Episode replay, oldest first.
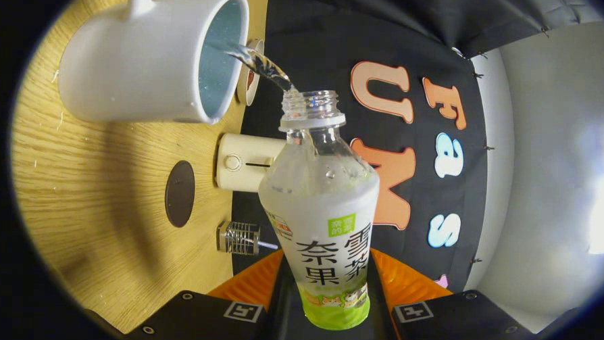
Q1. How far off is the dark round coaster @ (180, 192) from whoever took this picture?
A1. roughly 266 mm

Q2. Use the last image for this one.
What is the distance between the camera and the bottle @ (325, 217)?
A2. roughly 83 mm

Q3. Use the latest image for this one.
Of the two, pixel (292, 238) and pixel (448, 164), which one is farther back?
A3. pixel (448, 164)

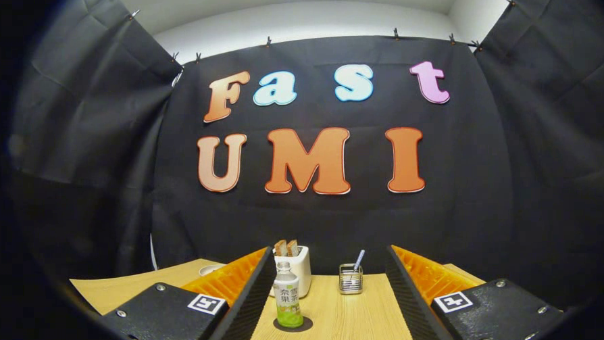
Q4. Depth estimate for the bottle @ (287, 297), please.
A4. roughly 387 mm

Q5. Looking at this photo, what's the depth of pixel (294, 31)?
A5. roughly 1908 mm

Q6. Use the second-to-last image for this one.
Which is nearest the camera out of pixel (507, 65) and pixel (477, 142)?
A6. pixel (477, 142)

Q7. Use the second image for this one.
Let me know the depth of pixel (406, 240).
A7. roughly 747 mm

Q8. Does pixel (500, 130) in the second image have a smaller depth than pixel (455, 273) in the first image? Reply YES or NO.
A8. YES

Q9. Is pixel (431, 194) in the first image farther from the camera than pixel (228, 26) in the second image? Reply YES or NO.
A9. NO

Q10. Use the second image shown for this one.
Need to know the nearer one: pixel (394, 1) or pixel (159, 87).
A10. pixel (159, 87)

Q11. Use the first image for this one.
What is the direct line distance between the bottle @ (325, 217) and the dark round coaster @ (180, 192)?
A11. roughly 253 mm

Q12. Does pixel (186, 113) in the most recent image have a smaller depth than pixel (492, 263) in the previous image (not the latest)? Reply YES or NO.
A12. YES

